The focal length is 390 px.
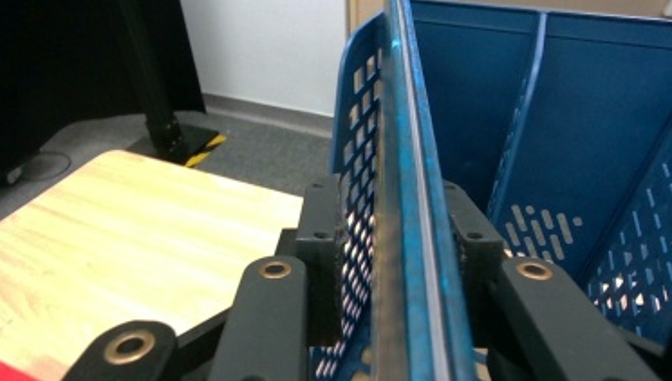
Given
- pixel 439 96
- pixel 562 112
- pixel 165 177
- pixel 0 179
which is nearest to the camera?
pixel 562 112

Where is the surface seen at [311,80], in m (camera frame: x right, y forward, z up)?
(-0.099, 1.601, 0.452)

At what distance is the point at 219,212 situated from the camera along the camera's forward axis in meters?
0.498

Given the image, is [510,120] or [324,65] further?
[324,65]

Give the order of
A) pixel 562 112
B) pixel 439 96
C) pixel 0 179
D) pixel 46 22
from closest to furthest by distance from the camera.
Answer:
pixel 562 112
pixel 439 96
pixel 46 22
pixel 0 179

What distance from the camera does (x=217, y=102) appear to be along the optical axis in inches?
73.95

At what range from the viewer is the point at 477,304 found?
74mm

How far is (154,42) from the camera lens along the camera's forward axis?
142.6 centimetres

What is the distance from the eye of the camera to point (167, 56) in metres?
1.467

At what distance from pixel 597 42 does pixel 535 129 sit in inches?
2.34

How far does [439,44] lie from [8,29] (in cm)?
154.5

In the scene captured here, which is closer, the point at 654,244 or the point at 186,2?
the point at 654,244

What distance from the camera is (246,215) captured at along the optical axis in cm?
49.1

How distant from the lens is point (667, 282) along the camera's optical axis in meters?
0.180

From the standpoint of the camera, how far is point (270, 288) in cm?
6.4

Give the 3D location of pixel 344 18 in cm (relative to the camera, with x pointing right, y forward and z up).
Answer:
(3.0, 138.2, 61.2)

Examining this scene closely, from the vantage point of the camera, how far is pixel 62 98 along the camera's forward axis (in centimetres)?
149.0

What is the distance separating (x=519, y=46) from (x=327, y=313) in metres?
0.210

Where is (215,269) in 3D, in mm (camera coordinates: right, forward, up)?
(-129, 428, -86)

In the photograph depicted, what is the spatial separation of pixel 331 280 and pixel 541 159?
23.2cm

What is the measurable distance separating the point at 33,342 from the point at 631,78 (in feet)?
1.693

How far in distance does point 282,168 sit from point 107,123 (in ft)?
3.072

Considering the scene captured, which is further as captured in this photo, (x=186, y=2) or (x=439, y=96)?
(x=186, y=2)
